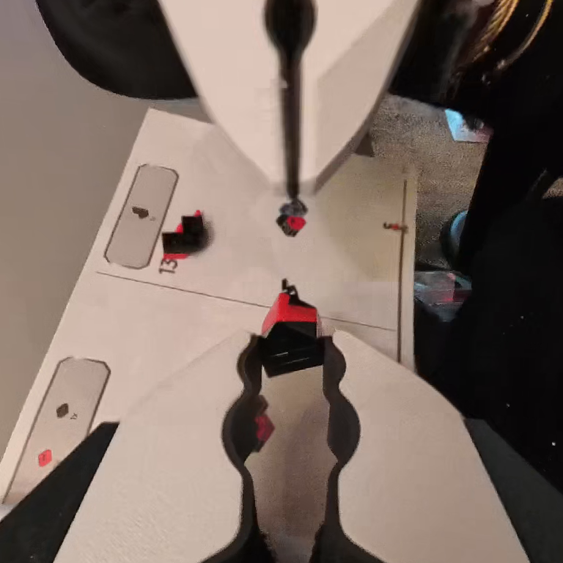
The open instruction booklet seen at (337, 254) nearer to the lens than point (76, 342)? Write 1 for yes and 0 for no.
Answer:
0
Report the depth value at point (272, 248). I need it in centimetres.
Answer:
around 20.7 cm
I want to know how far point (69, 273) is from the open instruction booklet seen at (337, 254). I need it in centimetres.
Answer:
around 10.5 cm
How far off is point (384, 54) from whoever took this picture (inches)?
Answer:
around 4.6 in
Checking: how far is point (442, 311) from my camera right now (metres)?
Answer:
around 0.330 m
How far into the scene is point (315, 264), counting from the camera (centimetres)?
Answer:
around 20.5 cm
